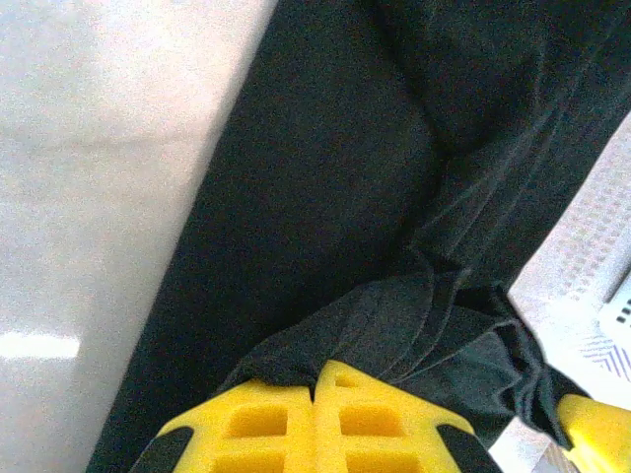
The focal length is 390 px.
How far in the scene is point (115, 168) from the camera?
0.110 m

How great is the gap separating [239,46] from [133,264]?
0.075 metres

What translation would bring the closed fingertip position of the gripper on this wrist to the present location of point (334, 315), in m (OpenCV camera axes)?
(0.006, -0.013, 0.017)

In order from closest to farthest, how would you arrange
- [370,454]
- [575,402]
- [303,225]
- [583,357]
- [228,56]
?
[370,454]
[228,56]
[303,225]
[575,402]
[583,357]

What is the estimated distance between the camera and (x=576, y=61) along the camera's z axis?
0.572 feet

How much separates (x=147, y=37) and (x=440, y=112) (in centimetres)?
11.3

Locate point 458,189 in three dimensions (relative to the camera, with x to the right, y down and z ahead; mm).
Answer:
(66, -21, 171)

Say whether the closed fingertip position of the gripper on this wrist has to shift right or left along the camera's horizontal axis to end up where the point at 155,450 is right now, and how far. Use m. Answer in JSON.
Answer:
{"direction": "left", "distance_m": 0.024}

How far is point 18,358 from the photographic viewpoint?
4.54 inches

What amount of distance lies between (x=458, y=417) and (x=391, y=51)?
12.6cm

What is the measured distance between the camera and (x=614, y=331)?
0.411m

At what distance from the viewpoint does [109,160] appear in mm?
108

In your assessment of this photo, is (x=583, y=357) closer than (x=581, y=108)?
No

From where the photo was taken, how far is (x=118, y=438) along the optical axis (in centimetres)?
14.2

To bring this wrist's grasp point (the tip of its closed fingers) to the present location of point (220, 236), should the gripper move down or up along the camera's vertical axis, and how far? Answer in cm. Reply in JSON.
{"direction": "up", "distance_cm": 3.5}

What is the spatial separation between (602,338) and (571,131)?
0.399 metres

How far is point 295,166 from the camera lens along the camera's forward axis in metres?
0.137

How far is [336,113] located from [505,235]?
14.3 cm

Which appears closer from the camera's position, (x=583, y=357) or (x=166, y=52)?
(x=166, y=52)

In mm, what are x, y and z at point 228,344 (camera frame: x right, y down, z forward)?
(-32, 42, 151)

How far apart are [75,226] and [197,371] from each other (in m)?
0.071

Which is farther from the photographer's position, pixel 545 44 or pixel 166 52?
pixel 545 44

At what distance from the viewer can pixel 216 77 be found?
115mm

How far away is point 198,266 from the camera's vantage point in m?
0.130

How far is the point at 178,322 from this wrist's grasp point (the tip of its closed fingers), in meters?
0.062

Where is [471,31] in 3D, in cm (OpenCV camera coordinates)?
(6.1, -7.8, 14.5)

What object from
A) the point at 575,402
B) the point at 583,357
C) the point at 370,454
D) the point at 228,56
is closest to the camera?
the point at 370,454
